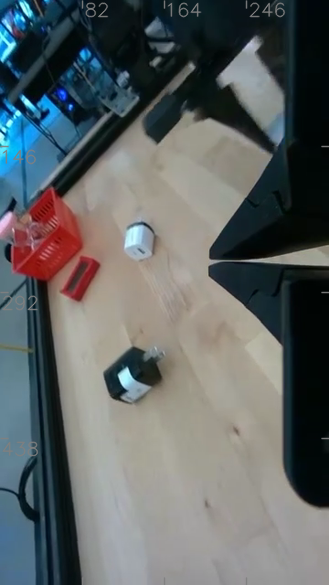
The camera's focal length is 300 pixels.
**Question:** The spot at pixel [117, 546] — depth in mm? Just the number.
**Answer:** 219

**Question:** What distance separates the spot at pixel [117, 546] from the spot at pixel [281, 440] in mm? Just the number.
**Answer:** 148

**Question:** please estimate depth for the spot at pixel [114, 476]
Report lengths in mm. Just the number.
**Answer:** 247

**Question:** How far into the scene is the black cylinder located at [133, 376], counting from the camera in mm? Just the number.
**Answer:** 244

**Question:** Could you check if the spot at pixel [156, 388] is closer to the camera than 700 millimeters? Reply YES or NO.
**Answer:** YES.

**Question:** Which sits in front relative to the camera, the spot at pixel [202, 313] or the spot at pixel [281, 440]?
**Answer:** spot at pixel [281, 440]

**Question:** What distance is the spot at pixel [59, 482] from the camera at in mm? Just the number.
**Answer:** 270

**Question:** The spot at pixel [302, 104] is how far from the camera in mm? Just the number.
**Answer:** 35

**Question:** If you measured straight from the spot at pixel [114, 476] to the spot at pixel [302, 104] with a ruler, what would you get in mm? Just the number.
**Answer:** 284

